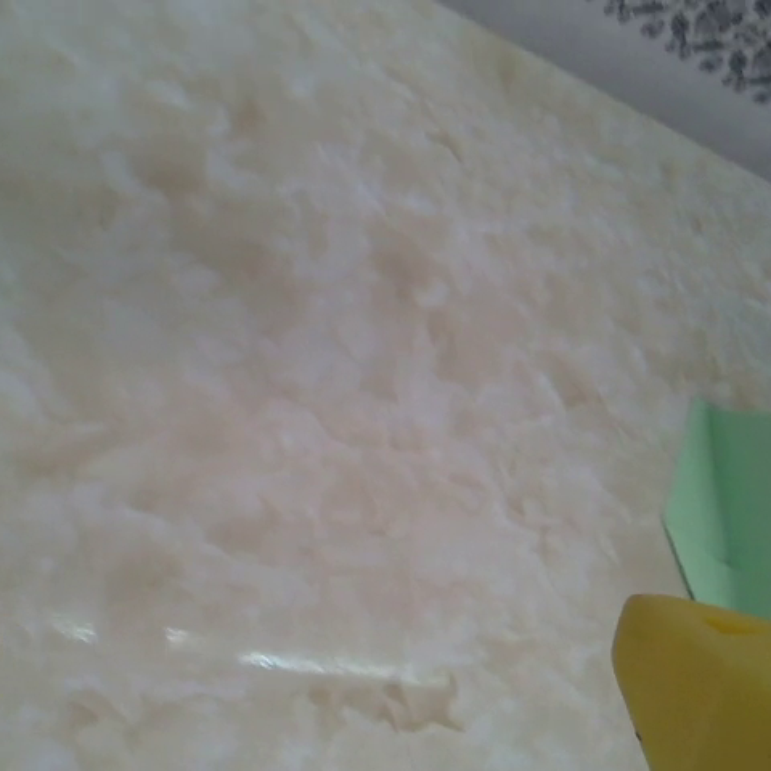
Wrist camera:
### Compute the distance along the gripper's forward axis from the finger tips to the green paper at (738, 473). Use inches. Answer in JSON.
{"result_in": 10.2}

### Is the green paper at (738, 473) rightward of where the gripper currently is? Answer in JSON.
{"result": true}

